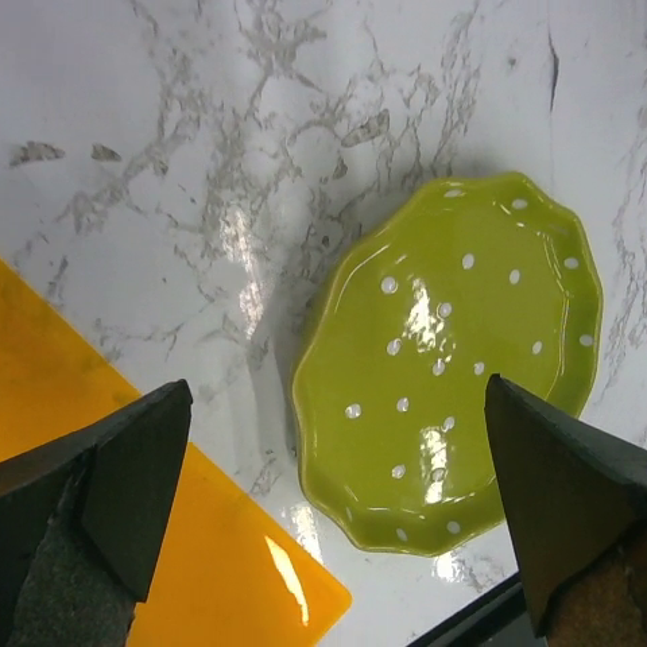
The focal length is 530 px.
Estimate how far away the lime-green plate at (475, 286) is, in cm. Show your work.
True span ≈ 18.3 cm
Opposite edges: (331, 516), (556, 204)
Span in pixels = √((556 - 331)² + (516 - 204)²) = 385 px
Distance from the camera = focal length · true span / span in pixels = 530 · 18.3 / 385 = 25.2 cm
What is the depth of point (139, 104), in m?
0.181
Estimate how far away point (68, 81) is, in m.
0.169
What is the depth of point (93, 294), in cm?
18.8
